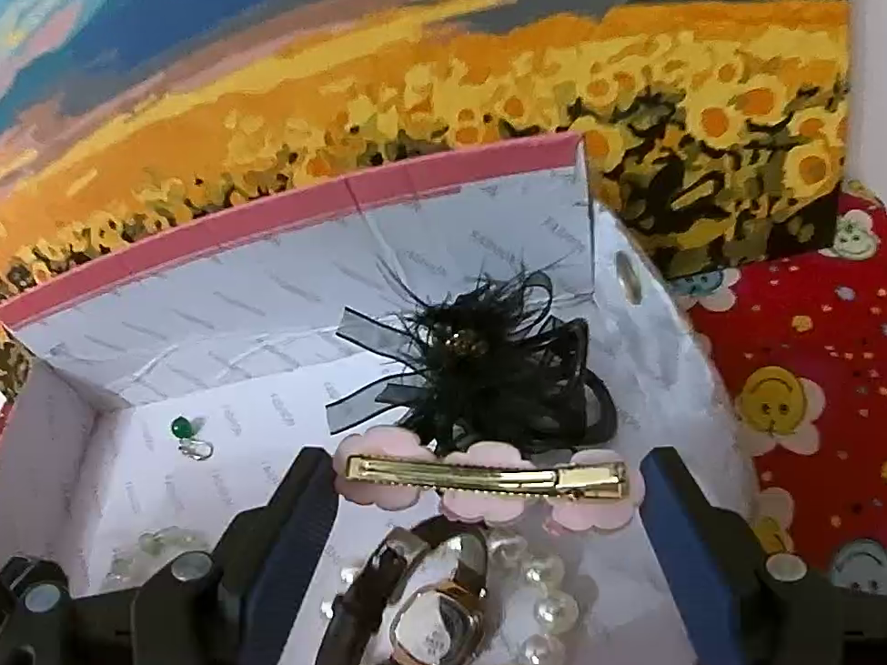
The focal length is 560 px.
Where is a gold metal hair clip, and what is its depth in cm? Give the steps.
Pixel: (587, 481)
Endpoints: (344, 473), (627, 481)
Span in the image = √((627 - 344)² + (481 - 473)²) = 283 px
True span ≈ 5.9 cm
Depth = focal length × true span / span in the image = 560 × 5.9 / 283 = 11.7 cm
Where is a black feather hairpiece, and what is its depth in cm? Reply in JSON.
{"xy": [491, 363], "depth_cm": 17.1}
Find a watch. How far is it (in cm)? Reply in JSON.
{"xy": [436, 633], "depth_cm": 13.5}
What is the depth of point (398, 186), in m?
0.176
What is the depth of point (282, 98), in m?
0.176
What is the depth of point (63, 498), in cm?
20.7
